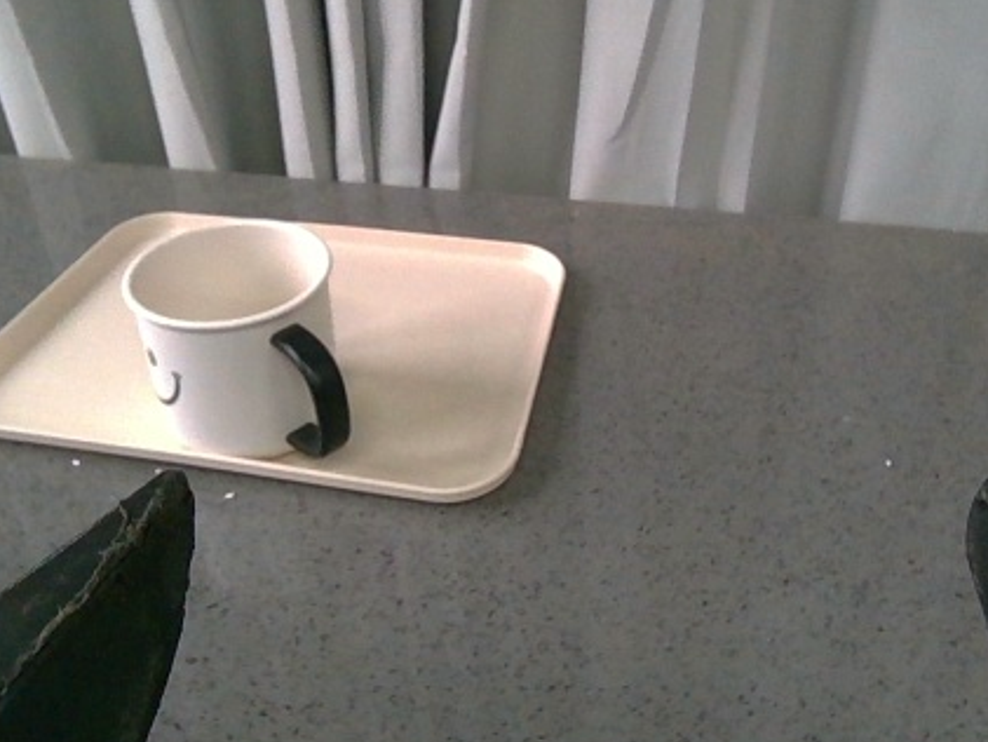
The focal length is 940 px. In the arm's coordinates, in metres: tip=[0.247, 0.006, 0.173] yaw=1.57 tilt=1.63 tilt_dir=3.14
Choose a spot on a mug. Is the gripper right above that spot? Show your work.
Mug: pixel (219, 388)
Spot straight below the gripper: below the image
Gap right in the image ≈ -0.140 m
Gap up in the image ≈ 0.275 m
Image right, in the arm's axes = (cos(yaw), sin(yaw)) = (cos(1.57), sin(1.57)) = (0.001, 1.000)
Image up, in the arm's axes = (-sin(yaw), cos(yaw)) = (-1.000, 0.001)
Move = gap right · image right + gap up · image up = -0.140 · (0.001, 1.000) + 0.275 · (-1.000, 0.001) = (-0.275, -0.140) m
Target = tip + move = (0.247, 0.006) + (-0.275, -0.140) = (-0.028, -0.134) m
Length of the move = √((-0.275)² + (-0.140)²) = 0.309 m
Lined up (within 0.02 m)? 0.309 ≥ 0.02, so no
